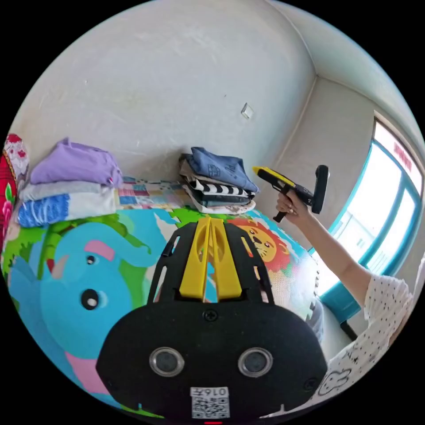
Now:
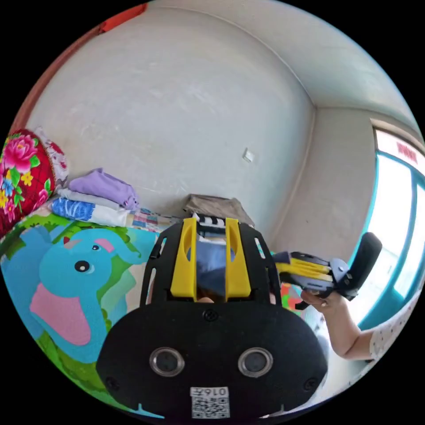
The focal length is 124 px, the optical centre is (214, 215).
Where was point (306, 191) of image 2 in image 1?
[296, 154]
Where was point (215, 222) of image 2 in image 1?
[220, 191]
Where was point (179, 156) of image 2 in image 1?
[169, 108]
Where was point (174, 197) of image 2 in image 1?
[162, 158]
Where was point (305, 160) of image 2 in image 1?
[298, 124]
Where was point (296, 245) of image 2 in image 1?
hidden
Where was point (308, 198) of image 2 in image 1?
[297, 162]
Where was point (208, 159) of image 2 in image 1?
[203, 112]
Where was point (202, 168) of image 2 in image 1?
[196, 122]
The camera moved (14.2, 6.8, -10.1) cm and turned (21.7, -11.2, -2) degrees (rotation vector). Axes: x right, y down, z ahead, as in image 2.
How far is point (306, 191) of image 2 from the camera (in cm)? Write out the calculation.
In image 1: (296, 154)
Lens distortion: too large to triangulate
Estimated depth ≈ 151.1 cm
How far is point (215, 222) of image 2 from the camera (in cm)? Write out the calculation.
In image 1: (220, 191)
Lens distortion: small
With the camera's turn undone = (220, 191) rotated by (-21.7, 11.2, 2) degrees = (245, 239)
Disparity in x = 245 − 215 = 30 px
Pixels from centre = 245 − 214 = 31 px
Depth = (focal length × move right − pixels from centre × move ahead) ÷ disparity = (124 × 14.2 − 31 × (-10.1)) ÷ 30 = (1760.8 − (-313.1)) ÷ 30 = 2073.9 ÷ 30 = 69.1 cm
